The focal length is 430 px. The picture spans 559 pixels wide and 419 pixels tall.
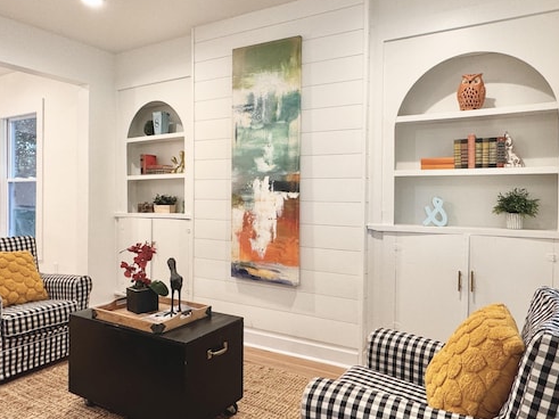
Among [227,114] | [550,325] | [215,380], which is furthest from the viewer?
[227,114]

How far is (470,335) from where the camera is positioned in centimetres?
140

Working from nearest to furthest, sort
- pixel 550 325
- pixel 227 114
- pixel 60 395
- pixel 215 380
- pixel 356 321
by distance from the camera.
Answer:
pixel 550 325 < pixel 215 380 < pixel 60 395 < pixel 356 321 < pixel 227 114

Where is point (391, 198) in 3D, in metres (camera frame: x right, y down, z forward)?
(0.80, -0.08, 3.02)

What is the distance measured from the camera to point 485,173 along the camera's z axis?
2696mm

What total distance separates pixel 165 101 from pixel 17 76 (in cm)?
246

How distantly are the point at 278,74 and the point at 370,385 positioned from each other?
2.42 meters

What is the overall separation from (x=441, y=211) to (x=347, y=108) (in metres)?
0.99

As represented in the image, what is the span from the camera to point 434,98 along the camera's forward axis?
3.04 m

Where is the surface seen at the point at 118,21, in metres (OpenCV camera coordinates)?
(-1.39, -1.64, 3.71)

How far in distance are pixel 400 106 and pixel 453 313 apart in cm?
145

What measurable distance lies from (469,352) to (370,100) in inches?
83.2

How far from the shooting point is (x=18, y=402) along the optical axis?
2.55m

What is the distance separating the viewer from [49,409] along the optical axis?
2463 millimetres

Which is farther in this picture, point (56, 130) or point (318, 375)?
point (56, 130)

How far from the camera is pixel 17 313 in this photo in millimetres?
2838

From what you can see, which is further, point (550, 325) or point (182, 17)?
point (182, 17)

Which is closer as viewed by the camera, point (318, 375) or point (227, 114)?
point (318, 375)

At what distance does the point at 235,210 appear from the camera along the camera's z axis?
11.7 feet

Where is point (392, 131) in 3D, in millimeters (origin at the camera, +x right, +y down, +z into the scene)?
(800, -553, 3002)

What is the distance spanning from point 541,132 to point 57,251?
4.92 metres

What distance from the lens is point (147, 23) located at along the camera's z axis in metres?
3.75

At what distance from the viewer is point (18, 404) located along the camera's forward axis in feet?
8.28
